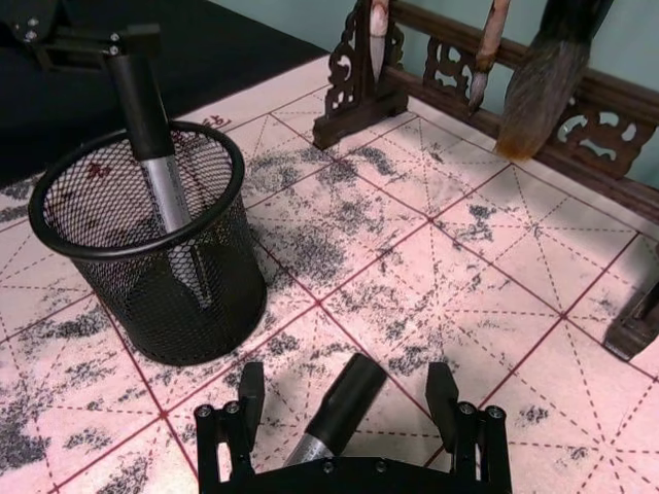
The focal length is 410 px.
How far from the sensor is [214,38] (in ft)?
1.589

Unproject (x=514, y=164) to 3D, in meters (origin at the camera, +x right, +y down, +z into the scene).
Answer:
(0.146, -0.067, 0.320)

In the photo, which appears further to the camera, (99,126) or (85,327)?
(99,126)

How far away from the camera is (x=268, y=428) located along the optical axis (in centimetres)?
19.6

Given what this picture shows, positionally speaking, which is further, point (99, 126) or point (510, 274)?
point (99, 126)

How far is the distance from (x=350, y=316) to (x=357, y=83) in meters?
0.196

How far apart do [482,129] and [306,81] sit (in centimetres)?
21.8

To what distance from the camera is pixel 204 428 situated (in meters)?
0.136

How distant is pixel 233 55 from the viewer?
45.6cm

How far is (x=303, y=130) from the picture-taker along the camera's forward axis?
359 millimetres

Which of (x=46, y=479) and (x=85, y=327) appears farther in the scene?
(x=85, y=327)

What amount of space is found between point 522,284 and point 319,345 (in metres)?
0.128

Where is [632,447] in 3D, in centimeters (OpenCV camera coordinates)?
(14.0, 9.2, 18.5)

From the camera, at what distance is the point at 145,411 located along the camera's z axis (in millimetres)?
201

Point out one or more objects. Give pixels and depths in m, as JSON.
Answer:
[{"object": "pen holder", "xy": [155, 258], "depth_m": 0.158}, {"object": "black cap", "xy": [349, 391], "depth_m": 0.189}]

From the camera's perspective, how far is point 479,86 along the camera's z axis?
0.244 m

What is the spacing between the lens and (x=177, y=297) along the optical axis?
17.9 cm

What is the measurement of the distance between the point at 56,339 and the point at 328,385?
0.158m
